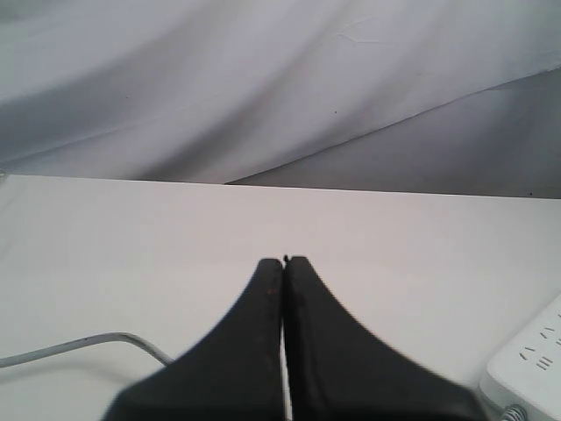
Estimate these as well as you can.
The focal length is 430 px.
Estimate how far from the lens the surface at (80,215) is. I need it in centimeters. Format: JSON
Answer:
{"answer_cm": 57.8}
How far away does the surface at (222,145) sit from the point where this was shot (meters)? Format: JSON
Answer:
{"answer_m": 0.907}
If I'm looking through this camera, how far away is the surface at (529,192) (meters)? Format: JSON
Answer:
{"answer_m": 1.015}
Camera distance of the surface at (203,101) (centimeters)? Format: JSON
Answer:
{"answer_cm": 86.6}
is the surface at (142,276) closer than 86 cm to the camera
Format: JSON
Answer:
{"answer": true}
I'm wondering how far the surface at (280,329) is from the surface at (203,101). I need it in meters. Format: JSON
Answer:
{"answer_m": 0.822}
